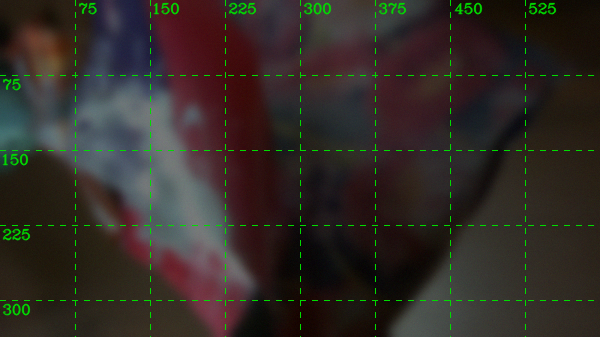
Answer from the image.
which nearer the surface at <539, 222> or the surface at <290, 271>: The surface at <290, 271>.
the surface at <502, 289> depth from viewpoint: 6.4 inches.
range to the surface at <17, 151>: 10.3 inches.
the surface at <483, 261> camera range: 6.4 inches.
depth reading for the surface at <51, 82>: 6.8 inches.
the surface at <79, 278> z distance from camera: 12.0 inches.
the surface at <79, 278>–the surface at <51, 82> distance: 8.9 inches.
